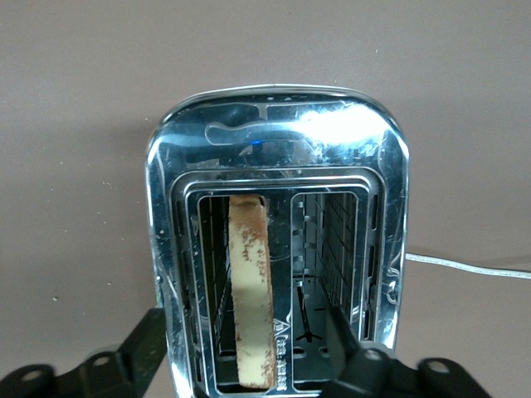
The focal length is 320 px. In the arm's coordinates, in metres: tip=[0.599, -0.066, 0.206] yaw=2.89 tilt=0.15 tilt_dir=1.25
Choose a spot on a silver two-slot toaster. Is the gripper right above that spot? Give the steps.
Silver two-slot toaster: at (321, 151)
Going straight down, the gripper lands at: (246, 317)
Gap right in the picture ≈ 0.040 m
Gap up in the picture ≈ 0.081 m
Picture right, in the arm's axes = (cos(yaw), sin(yaw)) = (cos(2.89), sin(2.89)) = (-0.969, 0.249)
Picture up, in the arm's axes = (-sin(yaw), cos(yaw)) = (-0.249, -0.969)
Move = gap right × picture right + gap up × picture up = 0.040 × (-0.969, 0.249) + 0.081 × (-0.249, -0.969) = (-0.059, -0.069) m
New position = tip + move = (0.599, -0.066) + (-0.059, -0.069) = (0.540, -0.135) m
Distance to move = √((-0.059)² + (-0.069)²) = 0.091 m
Lined up (within 0.02 m)? 0.091 ≥ 0.02, so no
